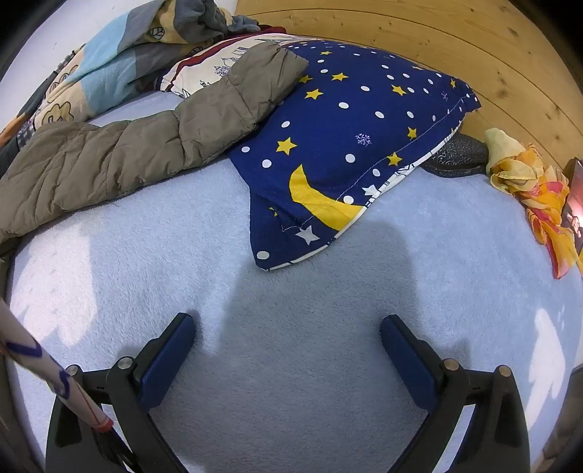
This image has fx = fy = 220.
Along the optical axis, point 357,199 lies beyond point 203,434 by 0.088 m.
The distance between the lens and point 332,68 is 0.172 m.
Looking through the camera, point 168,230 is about 0.135 m away.
